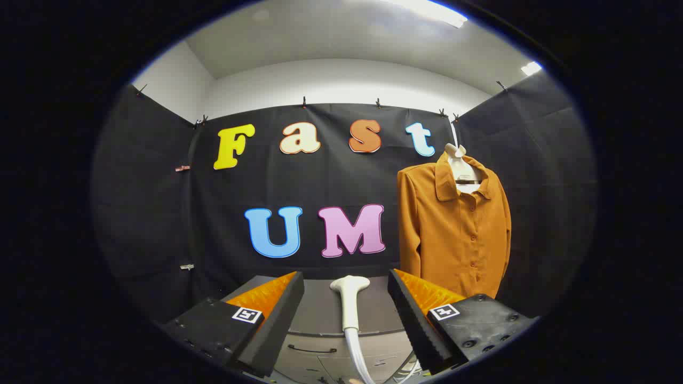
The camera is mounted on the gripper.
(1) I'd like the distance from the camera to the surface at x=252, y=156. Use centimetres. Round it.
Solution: 89 centimetres
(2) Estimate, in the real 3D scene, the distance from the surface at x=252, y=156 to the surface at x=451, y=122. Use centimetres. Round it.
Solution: 161 centimetres
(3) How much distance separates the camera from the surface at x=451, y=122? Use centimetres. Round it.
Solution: 121 centimetres
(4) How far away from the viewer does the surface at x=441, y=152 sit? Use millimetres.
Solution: 1127 millimetres
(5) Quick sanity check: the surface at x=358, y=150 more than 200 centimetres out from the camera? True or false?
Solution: false
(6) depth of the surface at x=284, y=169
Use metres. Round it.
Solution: 0.92 metres
